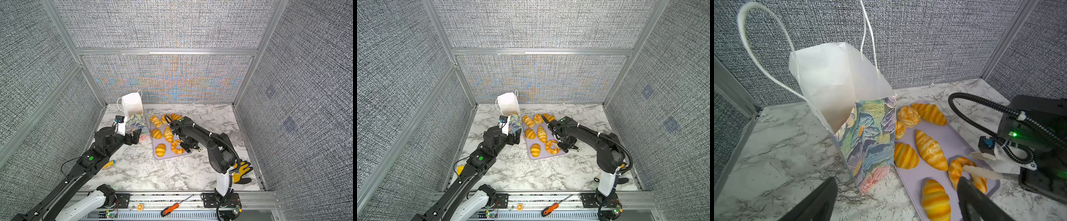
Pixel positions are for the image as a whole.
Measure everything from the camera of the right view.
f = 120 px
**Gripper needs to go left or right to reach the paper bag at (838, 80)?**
left

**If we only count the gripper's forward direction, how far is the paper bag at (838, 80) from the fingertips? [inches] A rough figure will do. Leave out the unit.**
10

